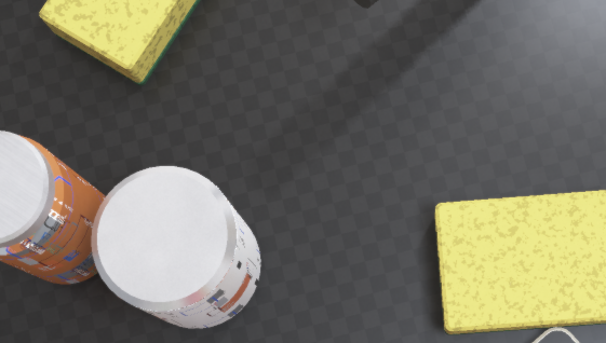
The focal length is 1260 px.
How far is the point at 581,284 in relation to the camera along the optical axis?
0.688 meters

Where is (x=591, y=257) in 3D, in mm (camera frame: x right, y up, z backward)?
(159, -47, -690)

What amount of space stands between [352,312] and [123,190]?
0.164 meters

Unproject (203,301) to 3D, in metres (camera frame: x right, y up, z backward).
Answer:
(-0.050, -0.066, -0.635)

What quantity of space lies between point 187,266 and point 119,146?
0.155 meters

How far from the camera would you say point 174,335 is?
28.76 inches

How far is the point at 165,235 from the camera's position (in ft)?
2.069

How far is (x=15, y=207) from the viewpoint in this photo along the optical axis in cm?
60.5

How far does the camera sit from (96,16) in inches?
28.95

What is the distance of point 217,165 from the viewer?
75.0cm

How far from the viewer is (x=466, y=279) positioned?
694mm

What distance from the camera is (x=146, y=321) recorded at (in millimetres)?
734
